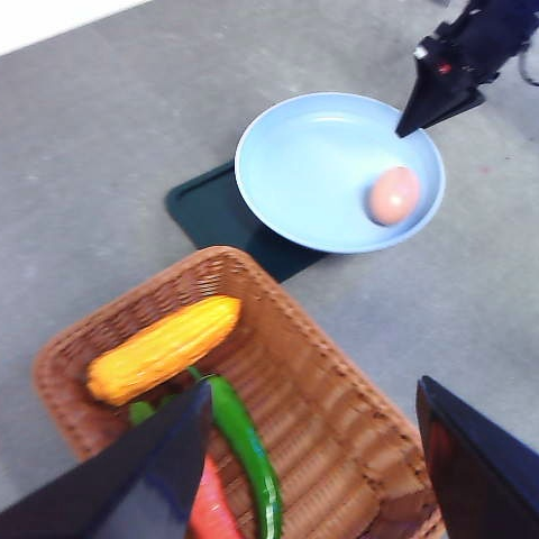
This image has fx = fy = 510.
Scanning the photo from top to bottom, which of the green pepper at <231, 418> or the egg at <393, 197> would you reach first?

the egg

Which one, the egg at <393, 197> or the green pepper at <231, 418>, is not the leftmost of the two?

the egg

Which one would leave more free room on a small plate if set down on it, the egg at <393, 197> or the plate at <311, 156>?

the egg

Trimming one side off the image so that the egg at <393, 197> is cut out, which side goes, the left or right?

right

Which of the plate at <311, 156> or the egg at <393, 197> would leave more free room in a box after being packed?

the egg

